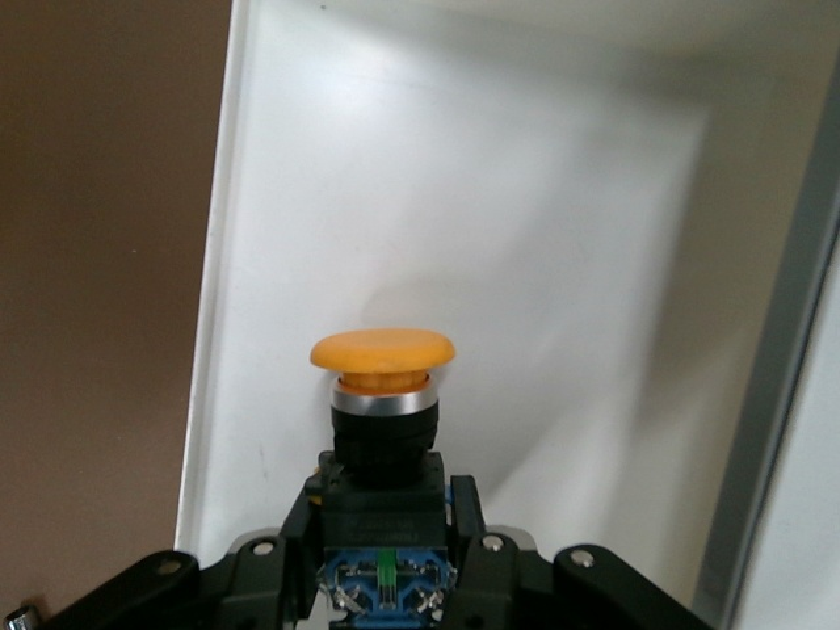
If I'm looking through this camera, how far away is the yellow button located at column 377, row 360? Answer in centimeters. 13.1 cm
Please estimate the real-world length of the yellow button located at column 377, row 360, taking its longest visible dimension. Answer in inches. 1.5 in
